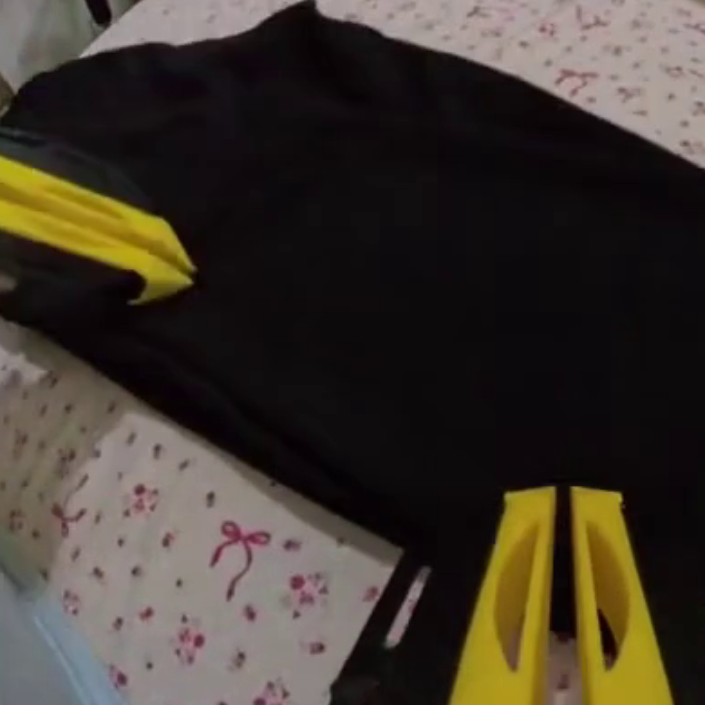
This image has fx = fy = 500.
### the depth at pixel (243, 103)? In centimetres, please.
39 centimetres

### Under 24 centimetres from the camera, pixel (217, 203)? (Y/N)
N

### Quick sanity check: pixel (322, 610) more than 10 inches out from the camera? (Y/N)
N

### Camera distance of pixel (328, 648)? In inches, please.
8 inches

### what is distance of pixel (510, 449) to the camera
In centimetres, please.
20 centimetres

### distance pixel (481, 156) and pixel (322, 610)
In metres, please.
0.25 metres

